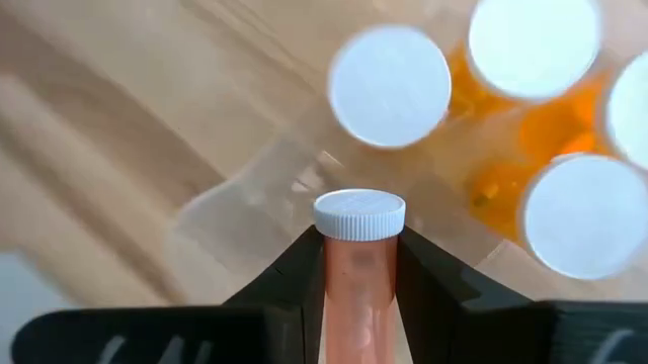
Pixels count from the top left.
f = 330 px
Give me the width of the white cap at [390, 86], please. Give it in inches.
1.7 inches
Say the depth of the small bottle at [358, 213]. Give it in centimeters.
8.9 centimeters
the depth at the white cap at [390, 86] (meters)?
0.116 meters
